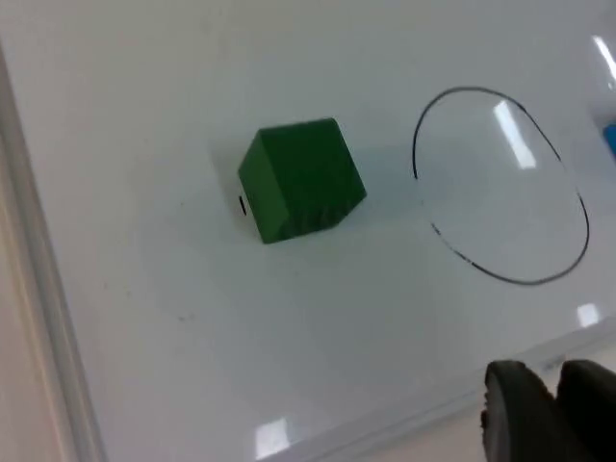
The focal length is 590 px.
Which is the more distant of the surface at (25,286) and the surface at (507,146)? the surface at (507,146)
How far does the camera sit from the surface at (389,202)? 39.6 cm
How far does the camera sit from the surface at (209,256)? 33.9 cm
